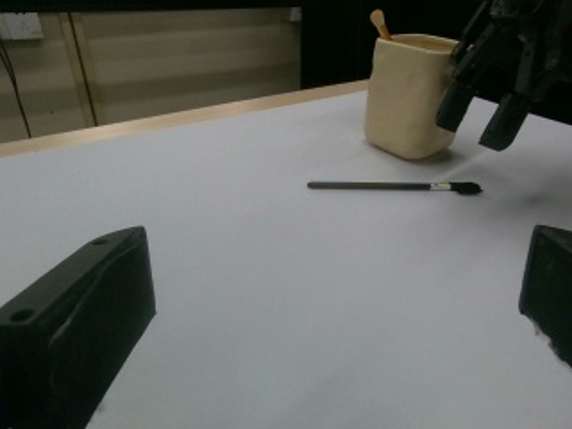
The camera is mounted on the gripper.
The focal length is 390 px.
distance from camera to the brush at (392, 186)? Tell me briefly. I'd estimate 0.350 meters.
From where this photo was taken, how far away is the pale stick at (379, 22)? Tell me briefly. 0.360 meters.
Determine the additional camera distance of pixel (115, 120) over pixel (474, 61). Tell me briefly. About 1.143 meters further away.
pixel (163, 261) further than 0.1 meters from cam Yes
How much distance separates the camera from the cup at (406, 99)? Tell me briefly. Roughly 0.367 meters from the viewpoint.
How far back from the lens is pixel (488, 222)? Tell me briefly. Depth: 0.311 meters.
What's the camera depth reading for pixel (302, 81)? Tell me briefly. Maybe 1.480 meters.
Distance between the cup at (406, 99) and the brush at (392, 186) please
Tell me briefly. The distance is about 0.089 meters.
